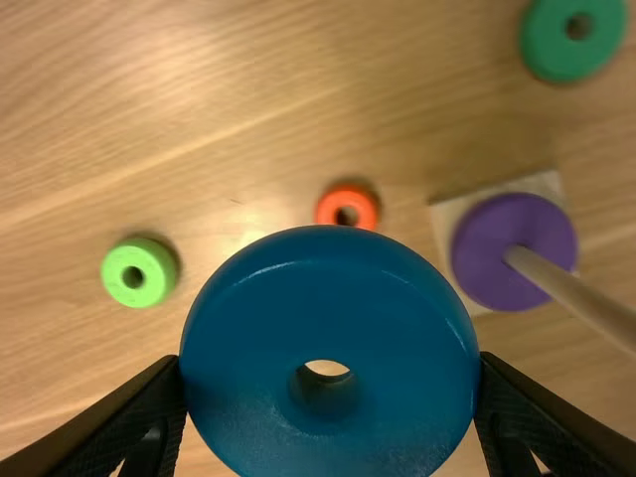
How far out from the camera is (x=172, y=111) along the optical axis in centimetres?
26.6

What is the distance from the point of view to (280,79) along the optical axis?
257 mm

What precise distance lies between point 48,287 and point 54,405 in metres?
0.111

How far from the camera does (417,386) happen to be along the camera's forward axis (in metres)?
0.078

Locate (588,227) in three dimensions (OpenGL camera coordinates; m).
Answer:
(0.188, 0.007, -0.270)

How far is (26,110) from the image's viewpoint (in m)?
0.271

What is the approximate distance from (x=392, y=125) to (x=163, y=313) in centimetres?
22.3

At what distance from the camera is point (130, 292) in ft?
0.919

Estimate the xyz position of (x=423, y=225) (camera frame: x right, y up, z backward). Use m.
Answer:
(0.073, 0.008, -0.276)

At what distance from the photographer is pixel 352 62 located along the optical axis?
0.252m

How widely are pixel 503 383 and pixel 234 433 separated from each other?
0.056 m

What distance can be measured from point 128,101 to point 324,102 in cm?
13.5

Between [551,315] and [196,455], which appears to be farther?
[196,455]

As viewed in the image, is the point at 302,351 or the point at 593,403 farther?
the point at 593,403

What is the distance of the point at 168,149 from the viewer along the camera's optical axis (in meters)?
0.273

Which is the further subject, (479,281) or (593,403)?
(593,403)

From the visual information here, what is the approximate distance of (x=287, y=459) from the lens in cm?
8.5
